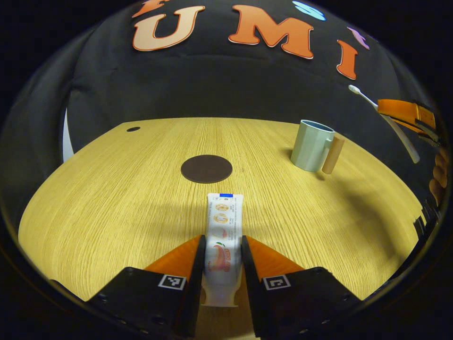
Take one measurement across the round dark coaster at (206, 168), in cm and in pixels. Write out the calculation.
True size ≈ 9.8 cm
Opposite edges: (180, 169), (232, 169)
Size in pixels = 232 - 180 = 52 px
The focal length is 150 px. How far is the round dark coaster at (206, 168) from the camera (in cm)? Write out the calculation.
Distance from the camera = focal length × true size / size in pixels = 150 × 9.8 / 52 = 28.3 cm
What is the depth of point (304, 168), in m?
0.296
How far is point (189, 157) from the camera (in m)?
0.318
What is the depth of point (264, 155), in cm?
34.3
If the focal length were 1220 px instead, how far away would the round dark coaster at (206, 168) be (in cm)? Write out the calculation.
Distance from the camera = focal length × true size / size in pixels = 1220 × 9.8 / 52 = 229.9 cm
